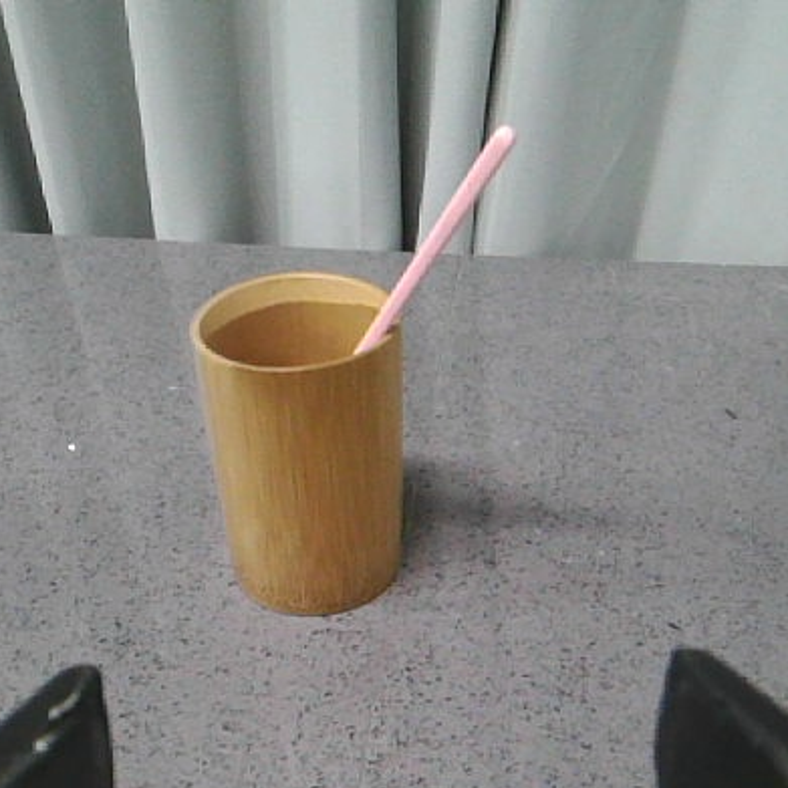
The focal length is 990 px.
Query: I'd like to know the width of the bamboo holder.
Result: Somewhere near 7.6 cm.
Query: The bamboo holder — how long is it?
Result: close to 14.6 cm
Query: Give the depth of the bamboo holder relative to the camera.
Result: I'd say 36.6 cm.
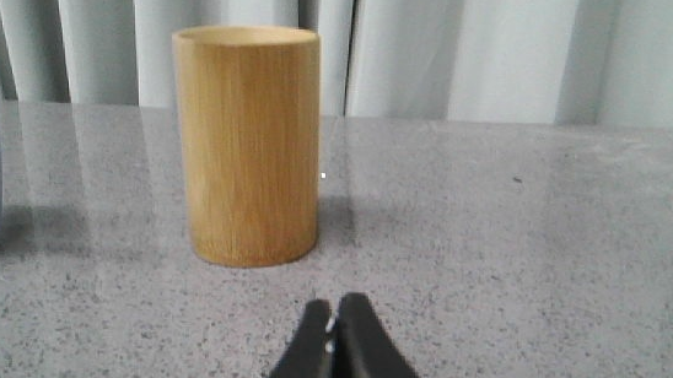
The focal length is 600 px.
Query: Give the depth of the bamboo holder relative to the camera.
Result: I'd say 30.9 cm.
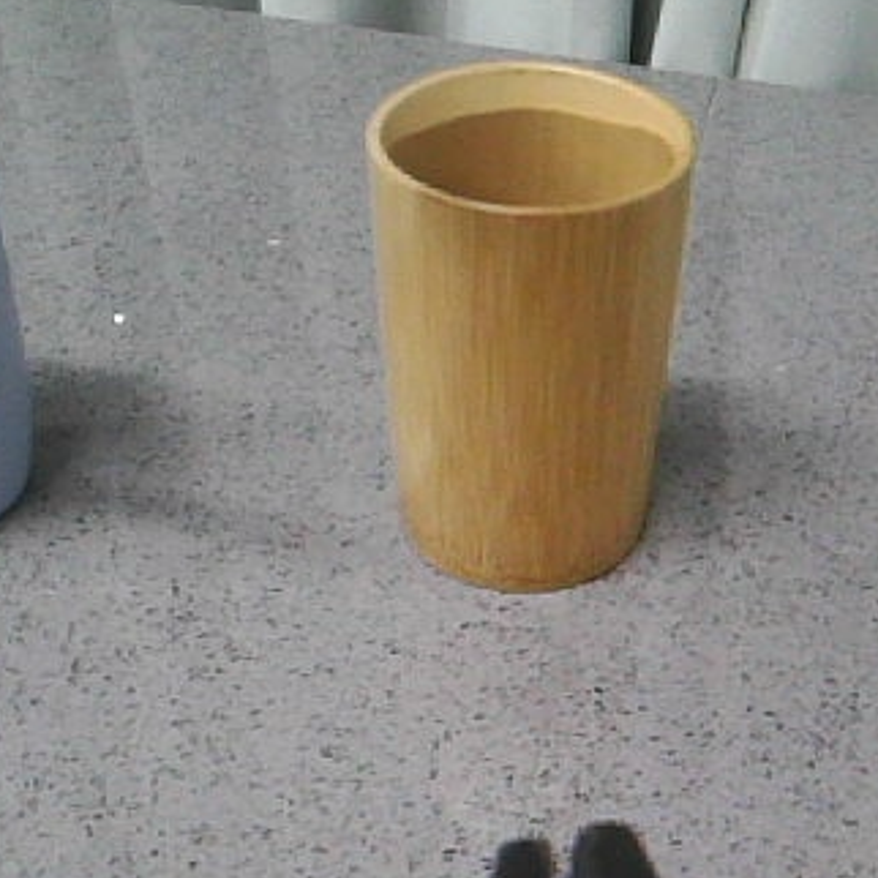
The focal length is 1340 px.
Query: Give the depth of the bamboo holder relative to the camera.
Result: I'd say 37.2 cm.
